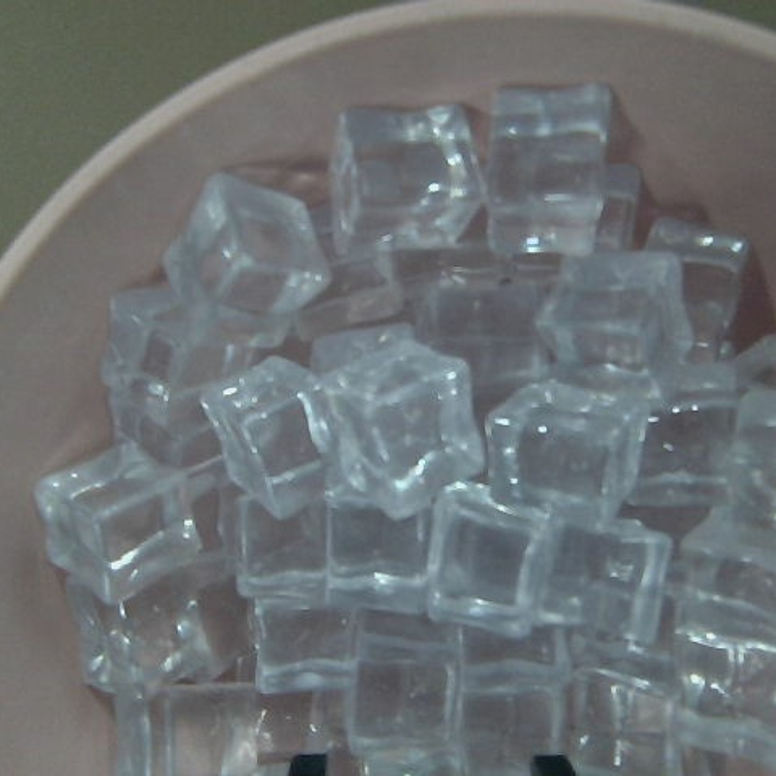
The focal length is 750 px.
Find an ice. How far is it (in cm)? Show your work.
Position in the image: (403, 165)
Edge pixels: (332, 181), (479, 172)
Apparent span = √((479 - 332)² + (181 - 172)²) = 147 px
Real span ≈ 2.6 cm
Distance from the camera = focal length × real span / apparent span = 750 × 2.6 / 147 = 13.3 cm
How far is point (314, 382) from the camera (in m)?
0.14
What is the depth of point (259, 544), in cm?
15.3
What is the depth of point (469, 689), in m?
0.16
